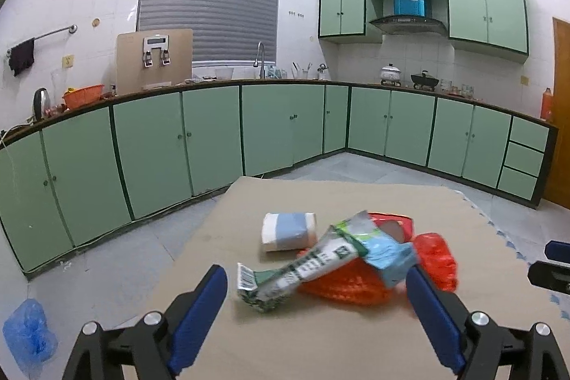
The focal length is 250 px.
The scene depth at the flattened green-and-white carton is 10 inches.
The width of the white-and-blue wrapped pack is 3 inches.
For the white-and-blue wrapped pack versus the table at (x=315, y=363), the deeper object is the white-and-blue wrapped pack.
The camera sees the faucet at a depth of 82 inches.
